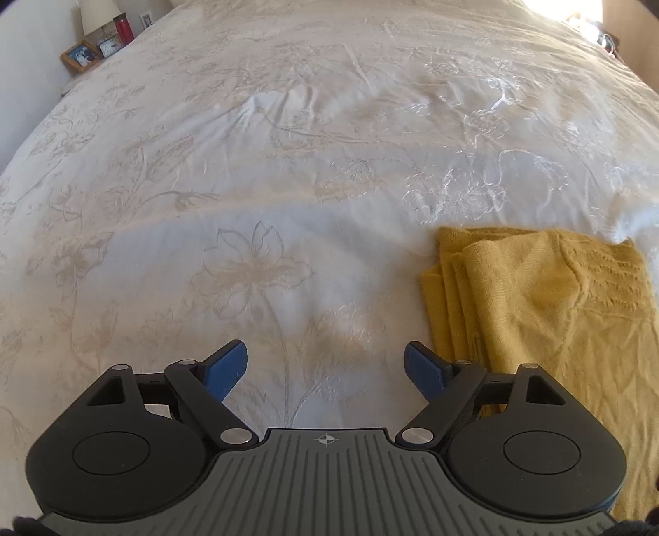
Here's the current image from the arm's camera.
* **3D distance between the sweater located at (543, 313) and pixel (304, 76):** 361 millimeters
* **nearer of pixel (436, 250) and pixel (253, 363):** pixel (253, 363)
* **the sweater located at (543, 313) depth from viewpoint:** 162 millimeters
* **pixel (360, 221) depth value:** 200 millimeters
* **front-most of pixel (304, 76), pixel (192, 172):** pixel (192, 172)
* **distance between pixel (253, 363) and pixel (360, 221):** 112 millimeters
